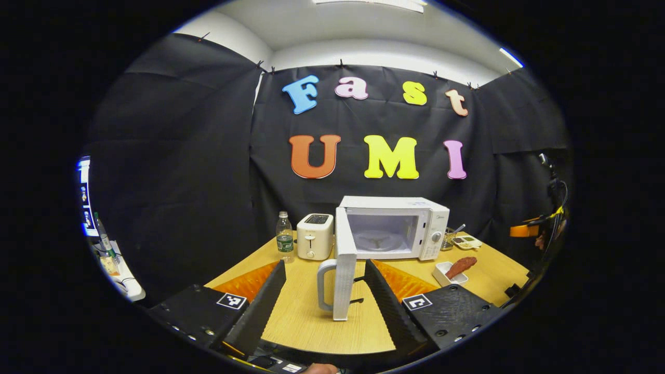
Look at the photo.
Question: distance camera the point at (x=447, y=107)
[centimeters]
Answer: ~76.8 cm

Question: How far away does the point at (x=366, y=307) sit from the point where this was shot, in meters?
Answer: ~0.299 m

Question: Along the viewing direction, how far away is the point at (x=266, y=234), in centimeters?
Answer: ~95.5 cm

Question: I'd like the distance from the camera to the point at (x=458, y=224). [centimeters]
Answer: ~79.9 cm

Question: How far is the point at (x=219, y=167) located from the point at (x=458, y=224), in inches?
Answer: ~57.1 in

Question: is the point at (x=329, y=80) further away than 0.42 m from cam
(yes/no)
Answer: Yes

